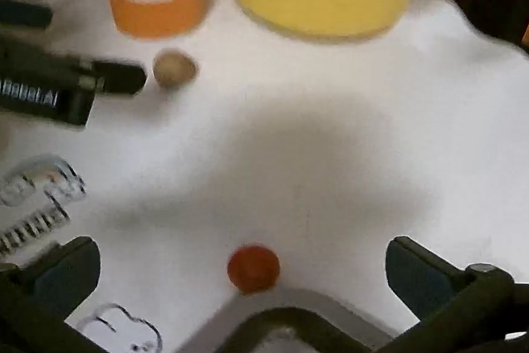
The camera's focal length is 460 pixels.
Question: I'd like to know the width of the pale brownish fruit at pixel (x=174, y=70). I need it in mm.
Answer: About 30 mm, judging by the image.

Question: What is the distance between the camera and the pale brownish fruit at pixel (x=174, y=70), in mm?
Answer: 318 mm or so.

